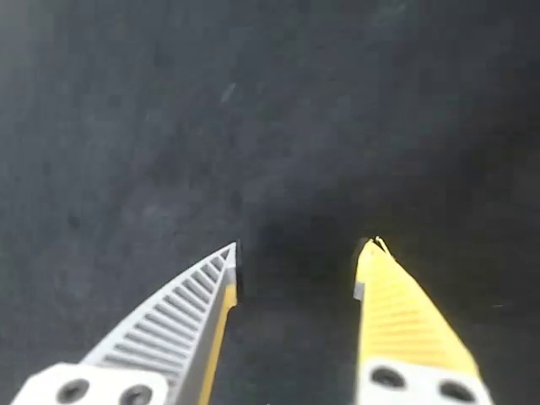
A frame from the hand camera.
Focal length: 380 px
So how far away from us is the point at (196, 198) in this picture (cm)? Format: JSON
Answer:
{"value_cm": 12.5}
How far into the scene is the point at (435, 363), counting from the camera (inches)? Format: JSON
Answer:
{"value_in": 3.1}
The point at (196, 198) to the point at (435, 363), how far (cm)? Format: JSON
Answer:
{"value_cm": 8.1}
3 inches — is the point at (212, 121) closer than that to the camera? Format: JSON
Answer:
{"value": false}
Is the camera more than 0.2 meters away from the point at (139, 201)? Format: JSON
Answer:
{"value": false}
